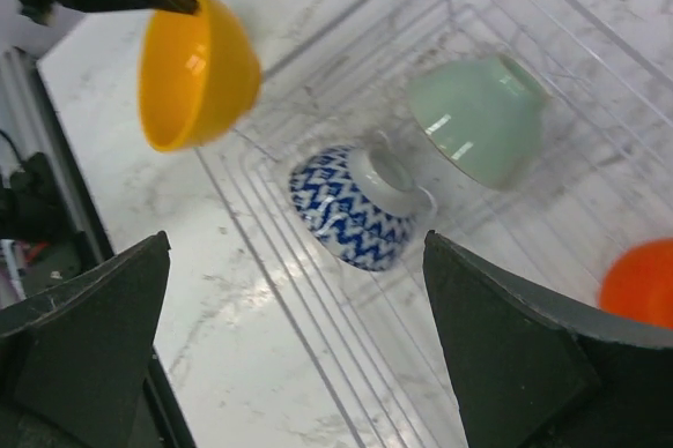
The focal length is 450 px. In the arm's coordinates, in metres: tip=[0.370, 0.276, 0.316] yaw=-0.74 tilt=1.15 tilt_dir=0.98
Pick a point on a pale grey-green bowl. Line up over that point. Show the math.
Pale grey-green bowl: pixel (479, 107)
Going straight down, the gripper lands at: (398, 286)
Error right in the picture ≈ 0.077 m
Error up in the picture ≈ 0.118 m
Picture right, in the arm's axes = (cos(yaw), sin(yaw)) = (cos(-0.74), sin(-0.74)) = (0.738, -0.674)
Picture up, in the arm's axes = (-sin(yaw), cos(yaw)) = (0.674, 0.738)
Move = error right × picture right + error up × picture up = 0.077 × (0.738, -0.674) + 0.118 × (0.674, 0.738) = (0.136, 0.035) m
Goal = tip + move = (0.370, 0.276) + (0.136, 0.035) = (0.506, 0.311) m
Length of the move = √(0.136² + 0.035²) = 0.140 m
Lined up before moving (within 0.02 m)? 0.140 ≥ 0.02, so no
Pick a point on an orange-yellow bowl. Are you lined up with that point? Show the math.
Orange-yellow bowl: pixel (180, 53)
Going straight down, the gripper lands at: (398, 286)
Error right in the picture ≈ -0.128 m
Error up in the picture ≈ 0.164 m
Picture right, in the arm's axes = (cos(yaw), sin(yaw)) = (cos(-0.74), sin(-0.74)) = (0.738, -0.674)
Picture up, in the arm's axes = (-sin(yaw), cos(yaw)) = (0.674, 0.738)
Move = error right × picture right + error up × picture up = -0.128 × (0.738, -0.674) + 0.164 × (0.674, 0.738) = (0.016, 0.207) m
Goal = tip + move = (0.370, 0.276) + (0.016, 0.207) = (0.386, 0.483) m
Length of the move = √(0.016² + 0.207²) = 0.208 m
Lined up (within 0.02 m)? 0.208 ≥ 0.02, so no
